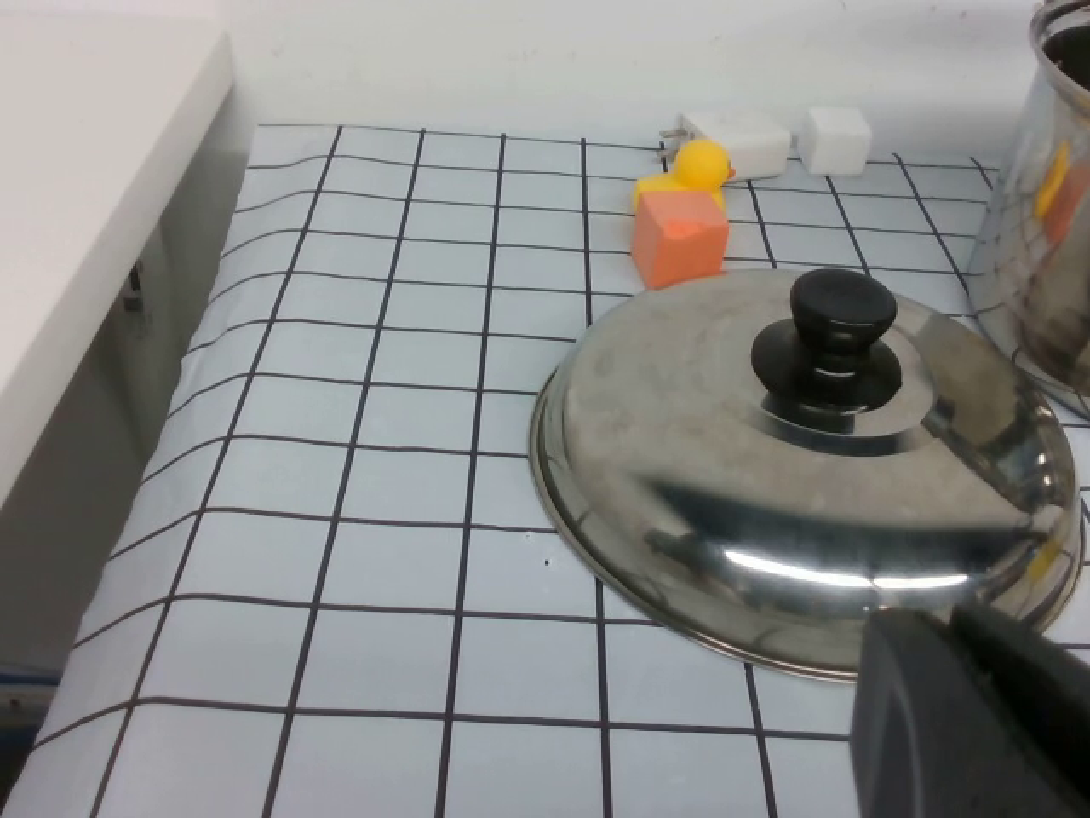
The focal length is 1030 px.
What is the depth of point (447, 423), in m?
0.43
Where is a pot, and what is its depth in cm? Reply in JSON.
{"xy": [1027, 280], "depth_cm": 45.9}
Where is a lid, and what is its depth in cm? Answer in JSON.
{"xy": [780, 455], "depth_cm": 34.9}
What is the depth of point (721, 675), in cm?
33.7
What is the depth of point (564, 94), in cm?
64.4
